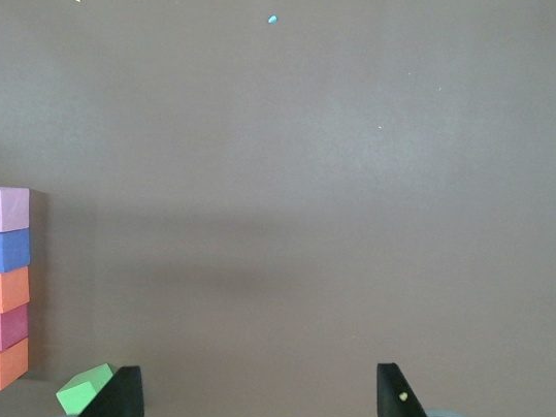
the spot at pixel (140, 107) depth = 61 centimeters
camera range to the spot at pixel (59, 212) = 64 centimeters
depth to the spot at pixel (381, 279) = 61 centimeters
lens-to-spot at pixel (42, 157) distance = 63 centimeters
d(the spot at pixel (381, 279), the spot at pixel (165, 407)) = 41 centimeters
the spot at pixel (327, 54) range from camera = 59 centimeters
measured depth of the spot at pixel (165, 407) = 65 centimeters
point-to-point distance the spot at pixel (59, 212)–the spot at pixel (296, 298) = 40 centimeters
